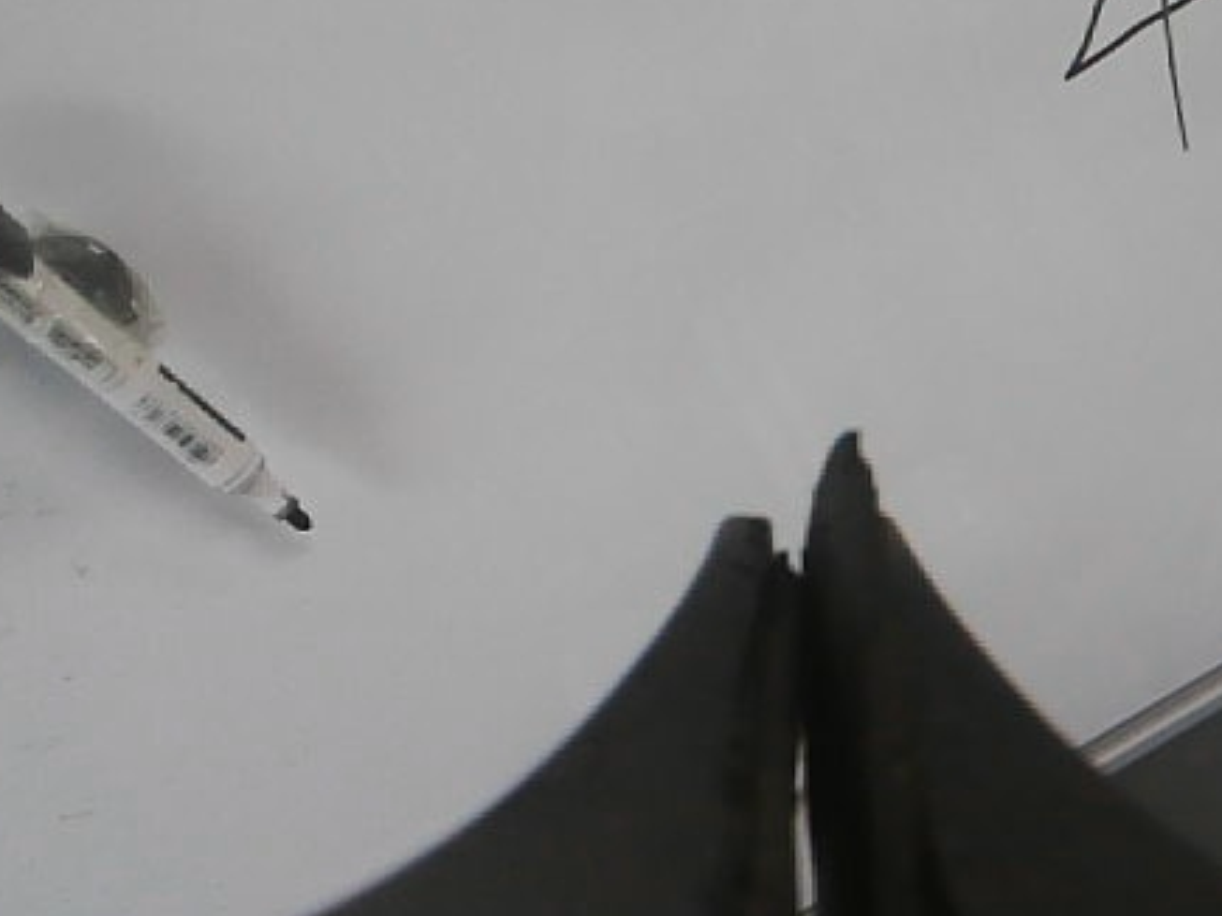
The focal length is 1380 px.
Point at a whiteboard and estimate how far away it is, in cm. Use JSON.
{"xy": [582, 158], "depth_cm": 38.0}
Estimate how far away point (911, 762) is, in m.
0.075
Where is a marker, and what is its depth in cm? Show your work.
Location: (54, 285)
Opposite edges: (77, 376), (146, 288)
Size in the image = √((146 − 77)² + (376 − 288)²) = 112 px
Physical size ≈ 2.7 cm
Depth = focal length × physical size ÷ size in the image = 1380 × 2.7 ÷ 112 = 33.3 cm
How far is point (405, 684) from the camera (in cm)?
39.4
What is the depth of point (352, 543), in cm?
37.9
